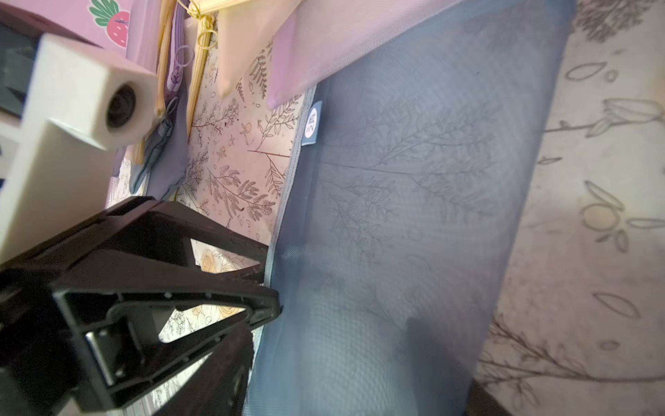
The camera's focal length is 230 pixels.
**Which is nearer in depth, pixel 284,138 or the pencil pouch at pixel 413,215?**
The pencil pouch at pixel 413,215, I think.

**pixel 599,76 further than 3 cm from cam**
yes

